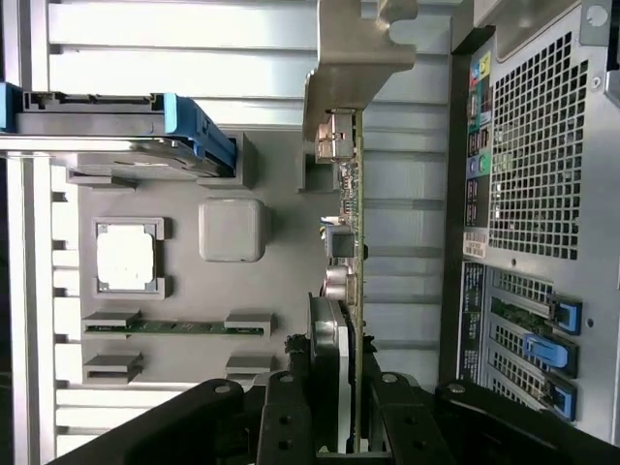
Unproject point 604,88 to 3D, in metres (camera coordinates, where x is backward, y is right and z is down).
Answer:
(-0.162, 0.127, -0.064)

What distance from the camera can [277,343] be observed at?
318 millimetres

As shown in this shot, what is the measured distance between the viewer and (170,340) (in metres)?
0.316

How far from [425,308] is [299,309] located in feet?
0.350

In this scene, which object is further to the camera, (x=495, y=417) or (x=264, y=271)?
(x=264, y=271)

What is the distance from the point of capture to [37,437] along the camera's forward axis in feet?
1.086

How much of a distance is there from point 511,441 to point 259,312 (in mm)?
247

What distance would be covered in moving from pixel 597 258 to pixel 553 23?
0.412 ft

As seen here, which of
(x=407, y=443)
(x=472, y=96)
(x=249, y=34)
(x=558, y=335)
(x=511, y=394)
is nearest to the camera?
(x=407, y=443)

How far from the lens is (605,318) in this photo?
0.520 ft

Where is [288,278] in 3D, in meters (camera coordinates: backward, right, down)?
(-0.315, -0.017, 0.034)

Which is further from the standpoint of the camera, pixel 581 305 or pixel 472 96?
pixel 472 96

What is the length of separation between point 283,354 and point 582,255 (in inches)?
8.84

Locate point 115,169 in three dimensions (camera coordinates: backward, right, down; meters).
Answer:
(-0.228, -0.116, -0.041)

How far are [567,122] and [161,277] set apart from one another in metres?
0.285

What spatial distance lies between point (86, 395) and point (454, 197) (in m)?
0.353

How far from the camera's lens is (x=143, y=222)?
29.8cm

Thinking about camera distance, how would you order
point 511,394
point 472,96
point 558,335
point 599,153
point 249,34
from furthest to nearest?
point 249,34 → point 472,96 → point 511,394 → point 558,335 → point 599,153

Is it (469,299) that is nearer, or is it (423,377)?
(469,299)

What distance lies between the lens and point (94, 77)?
12.27 inches

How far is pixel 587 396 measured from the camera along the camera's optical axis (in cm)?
16.7

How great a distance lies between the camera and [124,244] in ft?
0.972

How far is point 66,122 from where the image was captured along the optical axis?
159 millimetres
